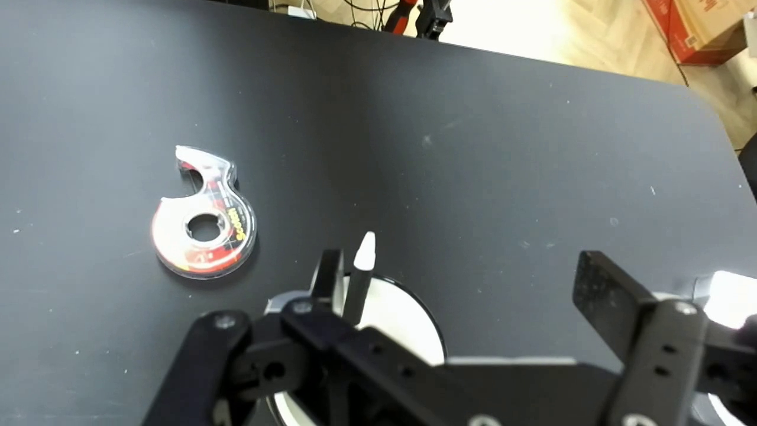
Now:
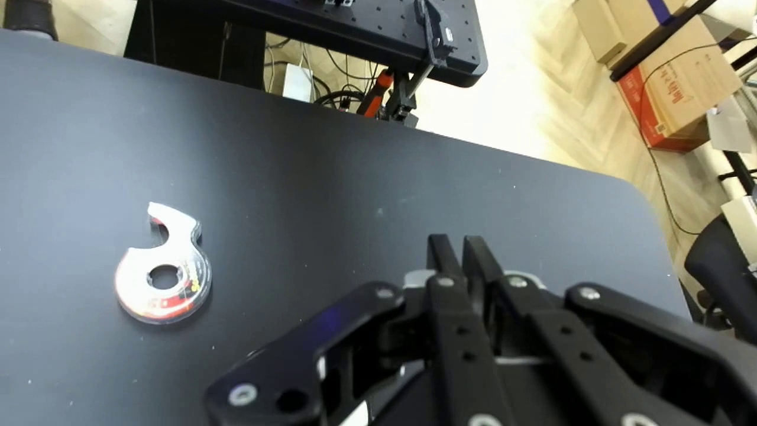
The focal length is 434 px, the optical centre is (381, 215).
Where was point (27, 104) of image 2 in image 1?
[21, 45]
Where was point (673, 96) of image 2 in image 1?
[705, 3]
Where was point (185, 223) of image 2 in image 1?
[218, 167]
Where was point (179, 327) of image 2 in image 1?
[229, 281]
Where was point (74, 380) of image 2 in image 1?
[124, 345]
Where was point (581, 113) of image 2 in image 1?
[604, 33]
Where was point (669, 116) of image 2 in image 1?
[701, 27]
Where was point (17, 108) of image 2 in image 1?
[10, 51]
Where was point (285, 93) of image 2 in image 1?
hidden
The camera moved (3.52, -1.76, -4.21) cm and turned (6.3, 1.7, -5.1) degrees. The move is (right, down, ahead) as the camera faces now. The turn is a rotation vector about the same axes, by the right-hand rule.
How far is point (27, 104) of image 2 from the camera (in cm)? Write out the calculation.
Same point in image 1: (21, 45)
Lens distortion: small
With the camera's turn undone = (21, 45) rotated by (-6.3, -1.7, 5.1) degrees = (28, 64)
Shift in y = 64 - 104 = -40 px
Pixels from centre = 64 - 215 = -151 px
Depth = (focal length * move down - pixels from centre * move ahead) / shift = (434 * (-1.76) - (-151) * (-4.21)) / (-40) = (-763.84 - 635.71) / (-40) = -1399.55 / (-40) = 35.0 cm
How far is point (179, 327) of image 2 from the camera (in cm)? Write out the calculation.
Same point in image 1: (229, 281)
Lens distortion: small
With the camera's turn undone = (229, 281) rotated by (-6.3, -1.7, 5.1) degrees = (203, 317)
Shift in x = 203 - 179 = 24 px
Pixels from centre = 203 - 381 = -178 px
Depth = (focal length * move right - pixels from centre * move ahead) / shift = (434 * 3.52 - (-178) * (-4.21)) / 24 = (1527.68 - 749.38) / 24 = 778.3 / 24 = 32.4 cm
